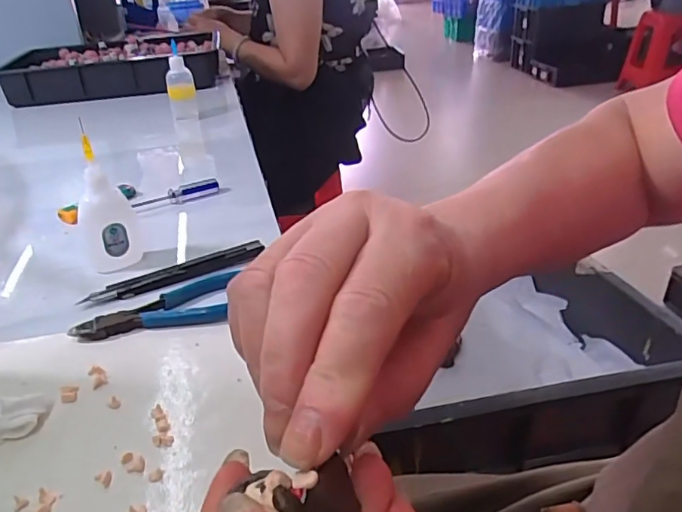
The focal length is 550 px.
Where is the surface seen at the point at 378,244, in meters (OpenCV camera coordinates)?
(0.011, -0.003, 0.173)

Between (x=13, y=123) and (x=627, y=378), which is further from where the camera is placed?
(x=13, y=123)

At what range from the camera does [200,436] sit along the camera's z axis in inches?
10.59

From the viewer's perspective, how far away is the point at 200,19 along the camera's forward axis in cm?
126.7

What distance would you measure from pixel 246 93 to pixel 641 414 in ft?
3.446

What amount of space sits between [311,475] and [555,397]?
47.2 centimetres

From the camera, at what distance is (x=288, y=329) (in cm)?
15.6

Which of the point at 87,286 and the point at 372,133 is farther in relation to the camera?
the point at 372,133

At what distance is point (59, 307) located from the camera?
37.4cm

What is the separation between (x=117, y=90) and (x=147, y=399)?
2.625 feet

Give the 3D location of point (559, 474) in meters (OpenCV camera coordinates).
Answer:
(0.159, 0.161, 0.417)

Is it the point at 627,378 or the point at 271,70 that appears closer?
the point at 627,378

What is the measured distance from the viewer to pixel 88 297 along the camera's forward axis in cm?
37.7

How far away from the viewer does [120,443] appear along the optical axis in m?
0.263

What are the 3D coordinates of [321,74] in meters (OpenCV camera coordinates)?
(-0.051, -0.436, 1.328)

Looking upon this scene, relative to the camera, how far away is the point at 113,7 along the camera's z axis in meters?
1.342

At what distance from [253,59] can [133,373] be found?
3.484ft

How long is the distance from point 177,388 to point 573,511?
27.5cm

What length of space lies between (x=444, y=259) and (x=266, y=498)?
92 mm

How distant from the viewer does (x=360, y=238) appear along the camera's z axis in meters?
0.176

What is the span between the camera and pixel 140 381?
30.3 centimetres

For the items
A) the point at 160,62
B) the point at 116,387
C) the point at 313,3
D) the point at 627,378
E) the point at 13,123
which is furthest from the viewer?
the point at 313,3

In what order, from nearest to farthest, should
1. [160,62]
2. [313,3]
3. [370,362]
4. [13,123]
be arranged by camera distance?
[370,362]
[160,62]
[13,123]
[313,3]
